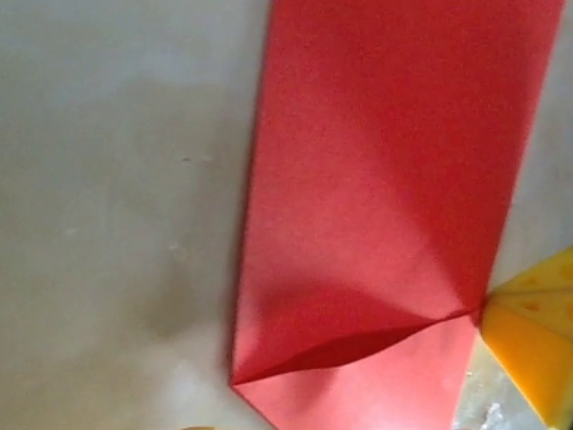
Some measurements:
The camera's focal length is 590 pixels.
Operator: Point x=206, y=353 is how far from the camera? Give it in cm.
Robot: 10.1
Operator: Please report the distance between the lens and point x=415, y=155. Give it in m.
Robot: 0.126
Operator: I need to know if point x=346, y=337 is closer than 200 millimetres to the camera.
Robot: yes
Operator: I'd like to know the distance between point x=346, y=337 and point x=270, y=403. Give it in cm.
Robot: 2.3
